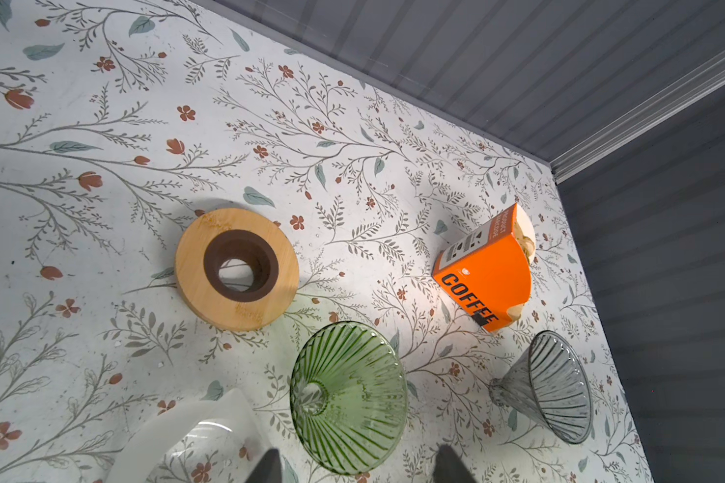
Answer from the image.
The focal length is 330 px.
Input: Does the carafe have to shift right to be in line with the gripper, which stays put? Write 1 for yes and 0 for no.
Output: 1
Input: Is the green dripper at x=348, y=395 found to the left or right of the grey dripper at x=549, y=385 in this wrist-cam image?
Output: left
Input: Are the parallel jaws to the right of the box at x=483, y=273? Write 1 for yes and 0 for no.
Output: 0
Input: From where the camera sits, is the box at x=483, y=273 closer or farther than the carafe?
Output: farther
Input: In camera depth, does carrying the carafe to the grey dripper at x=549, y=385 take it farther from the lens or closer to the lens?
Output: farther
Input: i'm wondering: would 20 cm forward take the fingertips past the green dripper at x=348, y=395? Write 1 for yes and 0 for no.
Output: 1
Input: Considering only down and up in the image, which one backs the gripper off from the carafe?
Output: up
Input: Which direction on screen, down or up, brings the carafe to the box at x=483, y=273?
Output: up
